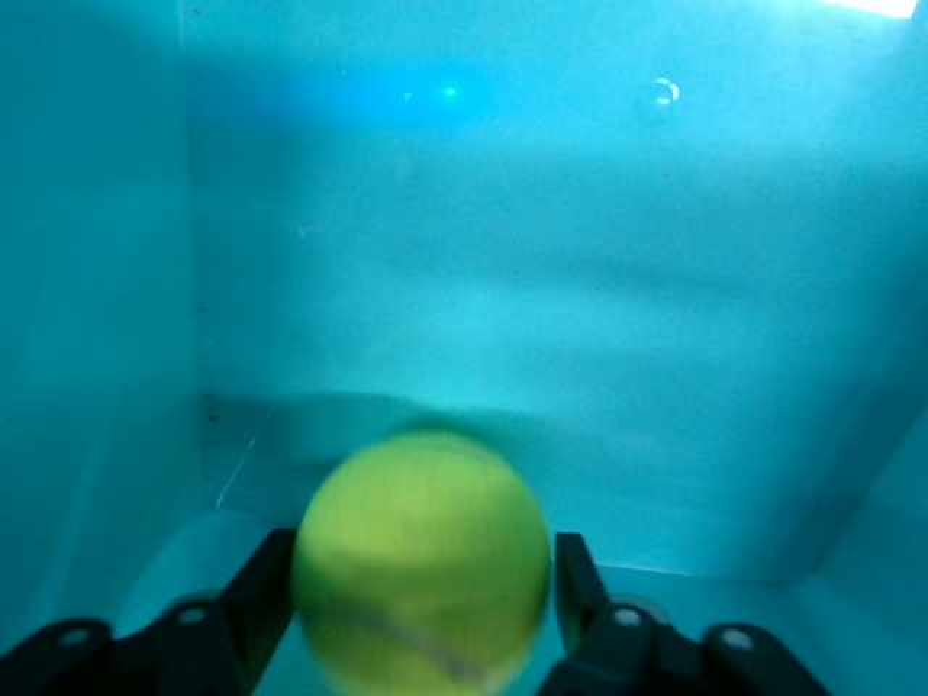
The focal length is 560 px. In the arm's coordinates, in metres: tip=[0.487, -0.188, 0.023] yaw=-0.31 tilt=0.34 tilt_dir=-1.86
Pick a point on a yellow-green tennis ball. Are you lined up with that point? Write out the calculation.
Yellow-green tennis ball: pixel (421, 572)
Where the gripper would land: (433, 493)
Offset right in the image: about 0.000 m
Offset up in the image: about 0.024 m (measured in the arm's xy plane; from this camera angle, the point appears below the landing spot)
Image right, in the arm's axes = (cos(yaw), sin(yaw)) = (cos(-0.31), sin(-0.31)) = (0.952, -0.305)
Image up, in the arm's axes = (-sin(yaw), cos(yaw)) = (0.305, 0.952)
Move = offset right * image right + offset up * image up = 0.000 * (0.952, -0.305) + 0.024 * (0.305, 0.952) = (0.007, 0.023) m
Target = tip + move = (0.487, -0.188) + (0.007, 0.023) = (0.494, -0.165) m
Length of the move = sqrt(0.007^2 + 0.023^2) = 0.024 m
Lined up (within 0.02 m)? 0.024 >= 0.02, so no
